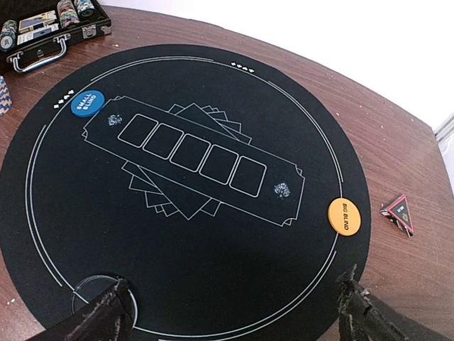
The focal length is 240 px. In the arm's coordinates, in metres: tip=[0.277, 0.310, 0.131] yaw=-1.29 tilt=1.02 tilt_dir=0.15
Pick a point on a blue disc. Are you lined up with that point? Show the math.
Blue disc: at (87, 103)
Where the gripper would land if lowered vertically: (208, 305)
Error right in the picture ≈ -0.174 m
Error up in the picture ≈ 0.222 m
Picture right, in the arm's axes = (cos(yaw), sin(yaw)) = (cos(-1.29), sin(-1.29)) = (0.277, -0.961)
Picture up, in the arm's axes = (-sin(yaw), cos(yaw)) = (0.961, 0.277)
Move = error right * picture right + error up * picture up = -0.174 * (0.277, -0.961) + 0.222 * (0.961, 0.277) = (0.165, 0.229) m
New position = tip + move = (0.277, 0.310) + (0.165, 0.229) = (0.442, 0.539) m
Distance to move = sqrt(0.165^2 + 0.229^2) = 0.282 m
Lined up (within 0.02 m)? 0.282 >= 0.02, so no
